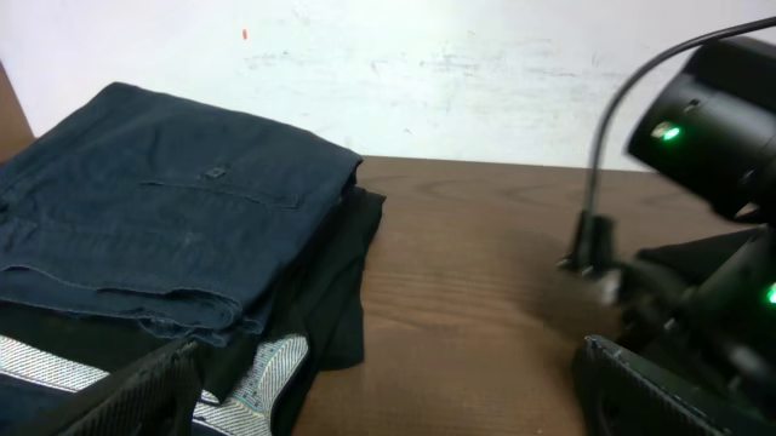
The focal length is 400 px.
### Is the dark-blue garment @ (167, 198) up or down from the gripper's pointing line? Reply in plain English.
It's down.

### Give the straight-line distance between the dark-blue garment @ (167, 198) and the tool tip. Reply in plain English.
Estimated at 23.6 cm.

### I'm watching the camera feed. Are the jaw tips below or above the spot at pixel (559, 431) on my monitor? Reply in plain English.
In the shot, the jaw tips are above the spot at pixel (559, 431).

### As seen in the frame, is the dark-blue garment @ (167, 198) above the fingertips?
Yes.

